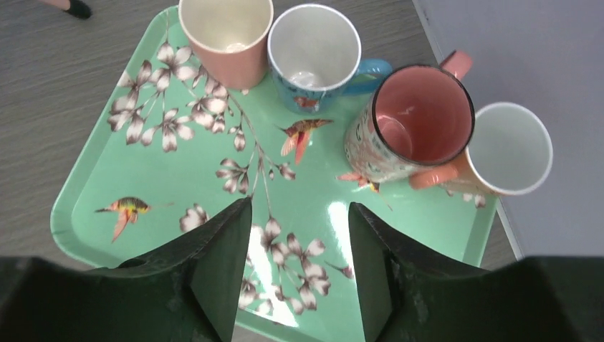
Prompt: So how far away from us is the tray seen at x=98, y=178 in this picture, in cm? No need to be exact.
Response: The depth is 34 centimetres.

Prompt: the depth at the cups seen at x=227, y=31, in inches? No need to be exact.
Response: Maybe 14 inches.

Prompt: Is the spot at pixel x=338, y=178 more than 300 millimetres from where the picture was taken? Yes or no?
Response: Yes

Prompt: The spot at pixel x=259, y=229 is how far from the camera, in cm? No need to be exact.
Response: Around 34 centimetres.

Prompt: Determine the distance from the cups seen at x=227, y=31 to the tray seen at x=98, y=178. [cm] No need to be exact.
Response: Around 22 centimetres.

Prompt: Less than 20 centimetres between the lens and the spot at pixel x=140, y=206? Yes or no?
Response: No

